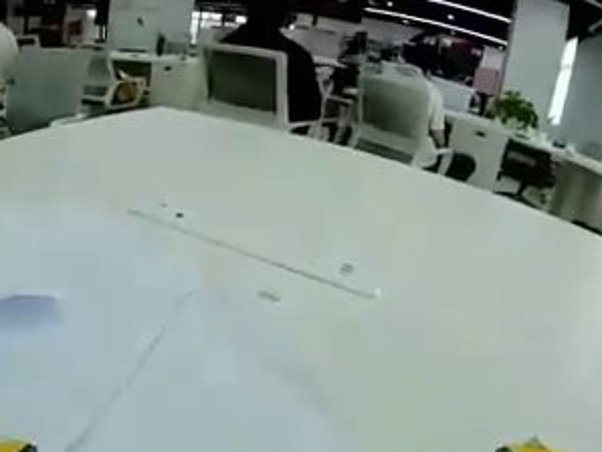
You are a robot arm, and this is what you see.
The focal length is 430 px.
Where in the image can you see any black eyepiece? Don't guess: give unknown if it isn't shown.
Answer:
unknown
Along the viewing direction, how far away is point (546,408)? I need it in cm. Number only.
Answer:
27.6
